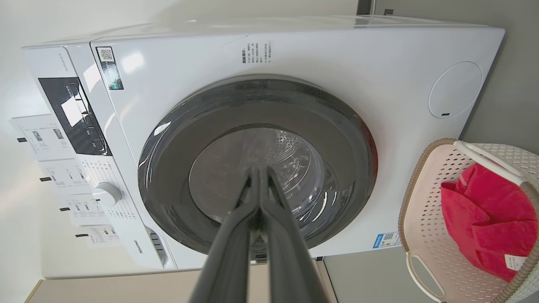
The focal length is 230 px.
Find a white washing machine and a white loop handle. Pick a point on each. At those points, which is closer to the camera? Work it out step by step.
White washing machine: at (321, 97), depth ≈ 35.0 cm
White loop handle: at (493, 164), depth ≈ 30.5 cm
Depths: 30.5 < 35.0
Answer: white loop handle
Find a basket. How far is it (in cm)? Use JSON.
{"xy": [466, 284], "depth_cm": 41.6}
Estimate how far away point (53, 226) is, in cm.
99.3
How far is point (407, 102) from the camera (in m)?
0.414
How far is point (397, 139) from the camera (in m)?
0.454
